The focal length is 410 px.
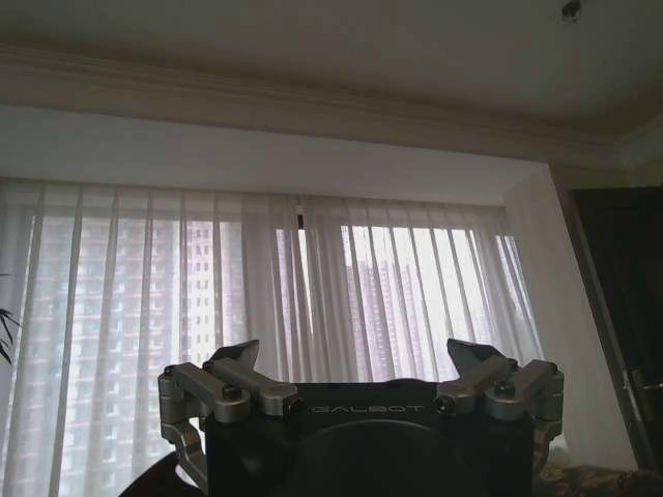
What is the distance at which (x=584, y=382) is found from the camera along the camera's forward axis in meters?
2.184

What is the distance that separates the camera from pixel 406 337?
272.0 centimetres

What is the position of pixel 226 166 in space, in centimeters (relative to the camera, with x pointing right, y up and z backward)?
(-55.2, 44.7, -212.0)

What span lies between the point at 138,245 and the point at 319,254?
3.580 feet

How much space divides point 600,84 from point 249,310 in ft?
7.442

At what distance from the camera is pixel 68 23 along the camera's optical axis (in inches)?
57.72

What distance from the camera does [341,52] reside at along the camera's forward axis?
1.727 metres

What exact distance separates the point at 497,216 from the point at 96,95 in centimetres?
286.6

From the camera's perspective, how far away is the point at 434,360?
2.724 meters

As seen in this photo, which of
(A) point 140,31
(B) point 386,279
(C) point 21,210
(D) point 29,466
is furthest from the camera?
(B) point 386,279

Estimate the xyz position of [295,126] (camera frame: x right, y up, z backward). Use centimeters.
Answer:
(-17.0, 57.6, -187.7)

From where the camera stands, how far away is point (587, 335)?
2.166 m

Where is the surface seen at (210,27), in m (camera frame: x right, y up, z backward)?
(-0.462, 0.852, -1.541)

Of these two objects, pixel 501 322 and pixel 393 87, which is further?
pixel 501 322

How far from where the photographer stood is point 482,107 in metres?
2.215

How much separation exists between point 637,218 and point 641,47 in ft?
2.851

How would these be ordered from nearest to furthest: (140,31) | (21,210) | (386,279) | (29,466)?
(140,31)
(29,466)
(21,210)
(386,279)

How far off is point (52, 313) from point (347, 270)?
168.0 cm

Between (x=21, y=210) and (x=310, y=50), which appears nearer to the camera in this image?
(x=310, y=50)

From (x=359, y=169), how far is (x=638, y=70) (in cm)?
147.5

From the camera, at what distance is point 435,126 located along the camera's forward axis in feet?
7.071

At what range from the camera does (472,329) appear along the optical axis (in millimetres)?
2899

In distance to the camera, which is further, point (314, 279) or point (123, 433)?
point (314, 279)
